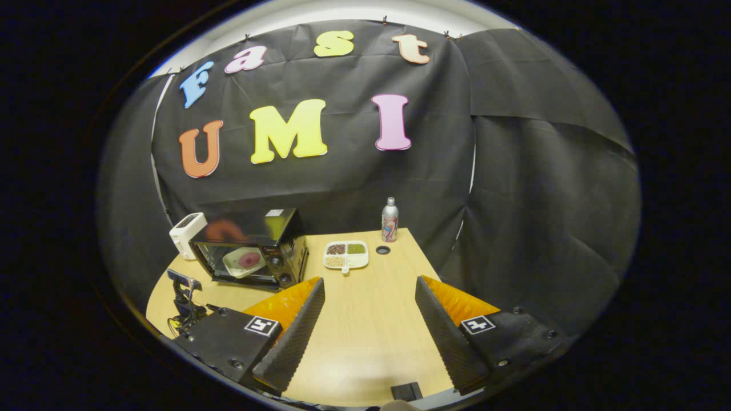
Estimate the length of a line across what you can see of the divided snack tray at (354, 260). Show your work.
Real size: about 15.6 cm
Opposite edges: (323, 257), (367, 256)
Size in the image = sqrt((367 - 323)^2 + (257 - 256)^2) = 44 px
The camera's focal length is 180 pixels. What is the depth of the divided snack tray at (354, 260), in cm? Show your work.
Distance = focal length * real size / size in the image = 180 * 15.6 / 44 = 63.8 cm
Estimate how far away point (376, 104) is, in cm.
69.6
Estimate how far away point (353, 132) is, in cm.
73.5
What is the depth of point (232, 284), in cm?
45.6
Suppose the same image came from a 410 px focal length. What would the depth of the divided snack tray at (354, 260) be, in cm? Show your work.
Distance = focal length * real size / size in the image = 410 * 15.6 / 44 = 145.4 cm
